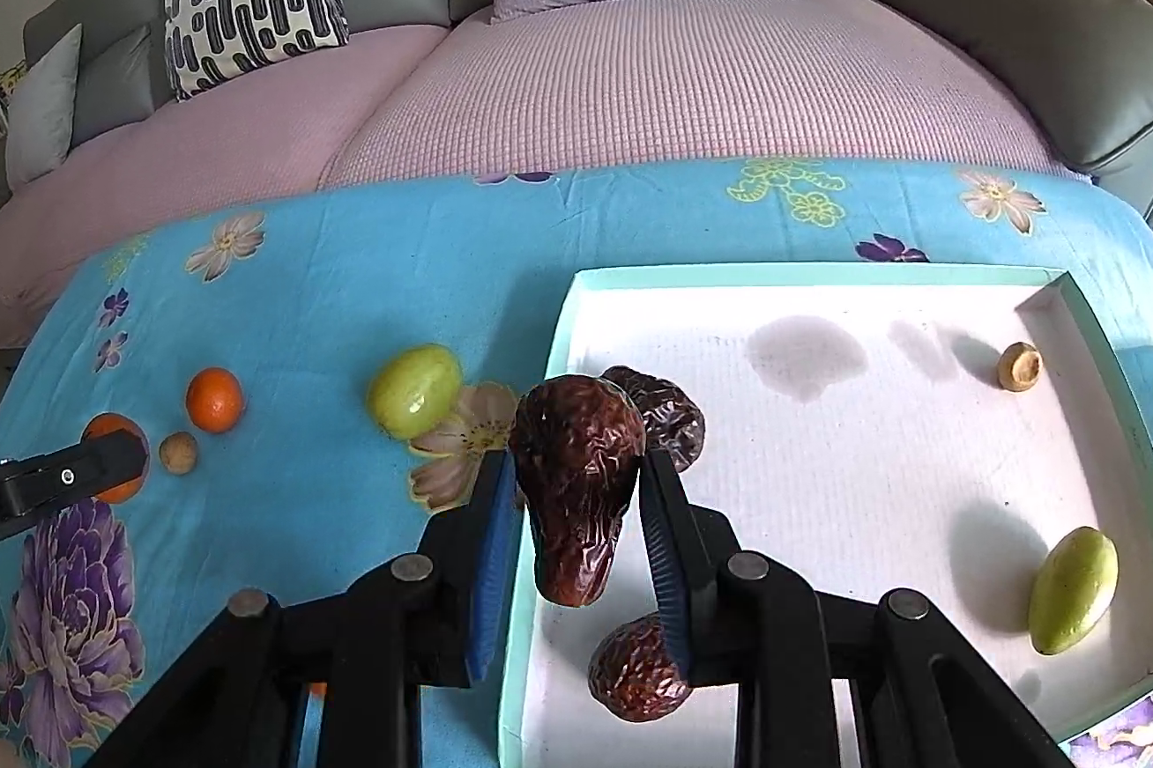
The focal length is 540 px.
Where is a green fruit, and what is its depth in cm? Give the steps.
Pixel: (414, 391)
Opposite edges: (380, 426), (453, 353)
Size in the image = sqrt((453 - 380)**2 + (426 - 353)**2) = 103 px
True size ~ 4.9 cm
Distance from the camera = focal length * true size / size in the image = 540 * 4.9 / 103 = 25.7 cm
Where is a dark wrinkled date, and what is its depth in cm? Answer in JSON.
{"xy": [635, 682], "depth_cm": 14.0}
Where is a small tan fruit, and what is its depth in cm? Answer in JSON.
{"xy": [179, 446], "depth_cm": 24.7}
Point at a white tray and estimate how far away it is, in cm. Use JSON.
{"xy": [870, 454], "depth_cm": 20.5}
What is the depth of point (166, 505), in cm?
23.7
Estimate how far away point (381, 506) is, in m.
0.23
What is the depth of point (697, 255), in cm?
29.9
